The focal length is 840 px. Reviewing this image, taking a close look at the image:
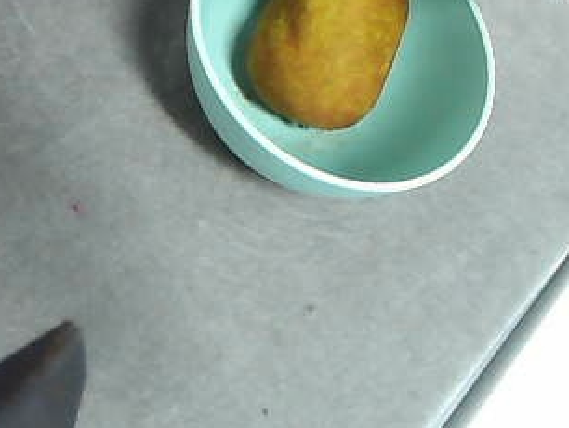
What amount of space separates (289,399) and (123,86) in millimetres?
131

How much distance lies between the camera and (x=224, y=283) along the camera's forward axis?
1.028ft

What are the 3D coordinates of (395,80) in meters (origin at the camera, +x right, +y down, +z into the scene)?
(0.046, -0.056, 0.349)

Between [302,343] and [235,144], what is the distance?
7.8cm

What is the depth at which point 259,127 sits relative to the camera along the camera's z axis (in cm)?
33.7

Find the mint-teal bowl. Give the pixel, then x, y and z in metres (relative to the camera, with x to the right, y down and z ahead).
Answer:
(445, 110), at (0.063, -0.041, 0.327)

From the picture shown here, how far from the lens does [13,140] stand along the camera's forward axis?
30.1cm

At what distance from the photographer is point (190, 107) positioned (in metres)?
0.330

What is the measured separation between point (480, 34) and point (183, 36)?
0.390 feet

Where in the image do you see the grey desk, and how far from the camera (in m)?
[108, 287], 0.298 m

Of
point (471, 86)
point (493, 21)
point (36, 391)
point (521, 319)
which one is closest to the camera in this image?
point (36, 391)

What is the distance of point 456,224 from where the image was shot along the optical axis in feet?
1.173

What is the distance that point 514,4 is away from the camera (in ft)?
1.345

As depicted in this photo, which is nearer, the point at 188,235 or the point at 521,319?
the point at 188,235

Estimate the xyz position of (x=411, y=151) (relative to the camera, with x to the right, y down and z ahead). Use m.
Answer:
(0.049, -0.024, 0.324)

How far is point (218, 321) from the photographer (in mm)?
308

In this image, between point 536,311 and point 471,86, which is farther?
point 536,311

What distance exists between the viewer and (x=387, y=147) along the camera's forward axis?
13.12 inches

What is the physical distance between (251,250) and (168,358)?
0.050m

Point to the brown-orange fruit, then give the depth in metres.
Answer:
(328,36), 0.309 metres
